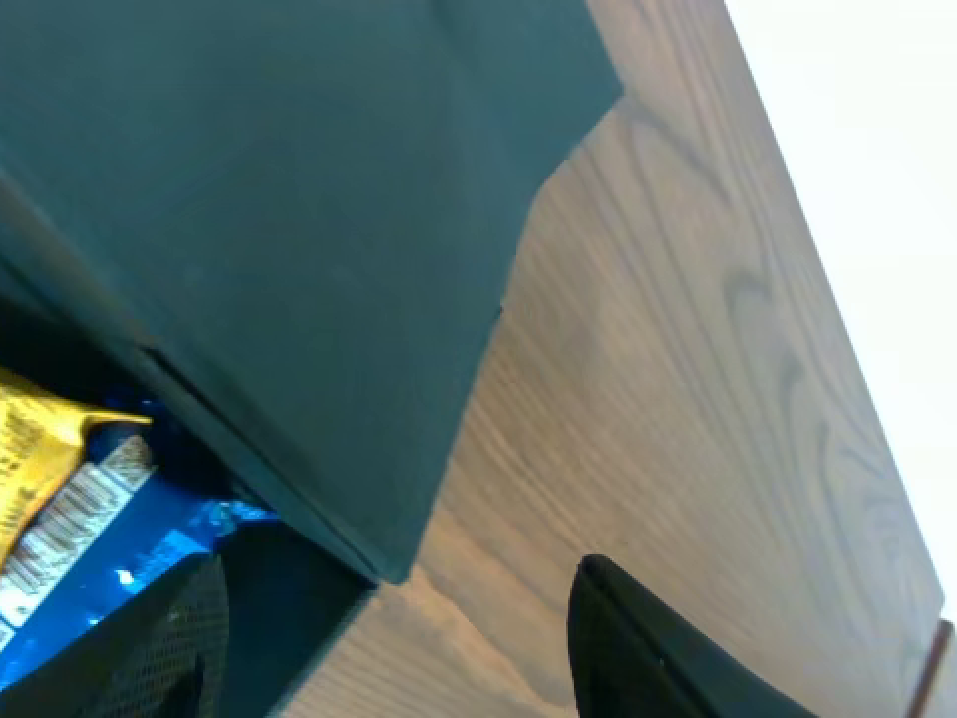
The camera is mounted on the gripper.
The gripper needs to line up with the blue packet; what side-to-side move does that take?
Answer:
About 6.3 cm to the left.
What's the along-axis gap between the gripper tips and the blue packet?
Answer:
Around 4.9 cm forward.
